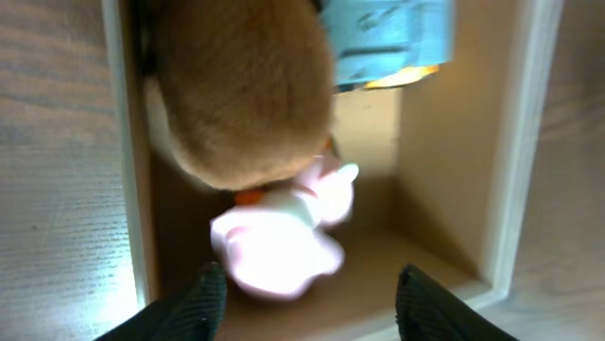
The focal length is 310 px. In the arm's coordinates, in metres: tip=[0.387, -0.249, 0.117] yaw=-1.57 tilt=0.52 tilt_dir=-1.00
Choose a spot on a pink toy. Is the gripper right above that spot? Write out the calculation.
Pink toy: pixel (283, 236)
Going straight down, the gripper lands at: (249, 220)
Offset right in the picture ≈ 0.016 m
Offset up in the picture ≈ -0.009 m
Picture right, in the arm's axes = (cos(yaw), sin(yaw)) = (cos(-1.57), sin(-1.57)) = (0.001, -1.000)
Picture up, in the arm's axes = (-sin(yaw), cos(yaw)) = (1.000, 0.001)
Move = offset right · picture right + offset up · picture up = 0.016 · (0.001, -1.000) + (-0.009) · (1.000, 0.001) = (-0.009, -0.016) m
Target = tip + move = (0.387, -0.249) + (-0.009, -0.016) = (0.378, -0.265) m
Length of the move = √((-0.009)² + (-0.016)²) = 0.018 m
Lined up (within 0.02 m)? 0.018 < 0.02, so yes
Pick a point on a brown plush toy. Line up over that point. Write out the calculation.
Brown plush toy: pixel (247, 95)
Going straight down, the gripper lands at: (249, 220)
Offset right in the picture ≈ -0.005 m
Offset up in the picture ≈ 0.057 m
Picture right, in the arm's axes = (cos(yaw), sin(yaw)) = (cos(-1.57), sin(-1.57)) = (0.001, -1.000)
Picture up, in the arm's axes = (-sin(yaw), cos(yaw)) = (1.000, 0.001)
Move = offset right · picture right + offset up · picture up = -0.005 · (0.001, -1.000) + 0.057 · (1.000, 0.001) = (0.057, 0.005) m
Target = tip + move = (0.387, -0.249) + (0.057, 0.005) = (0.444, -0.244) m
Length of the move = √(0.057² + 0.005²) = 0.057 m
Lined up to begin with (within 0.02 m)? 0.057 ≥ 0.02, so no
